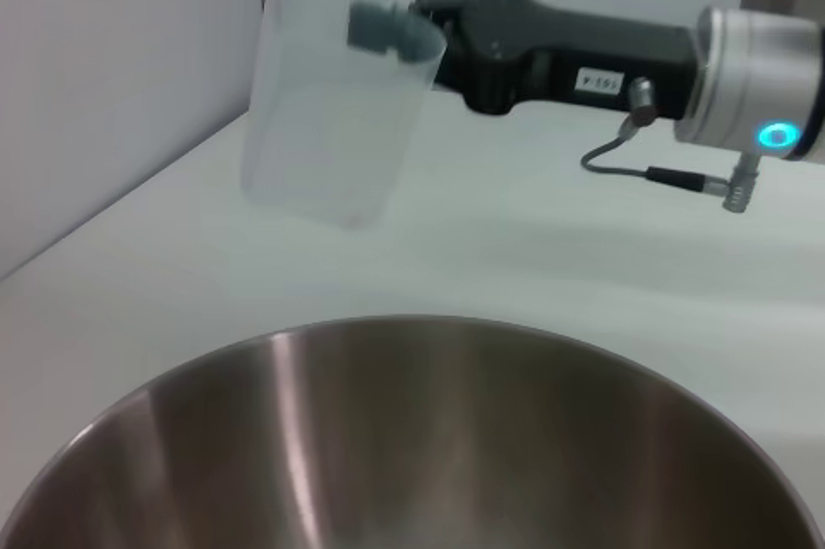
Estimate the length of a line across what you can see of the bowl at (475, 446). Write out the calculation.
Real span ≈ 21.1 cm
Edges: (43, 471), (777, 471)
Apparent span = 777 − 43 = 734 px
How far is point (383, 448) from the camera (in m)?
0.38
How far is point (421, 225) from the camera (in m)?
0.65
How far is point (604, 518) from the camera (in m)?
0.35
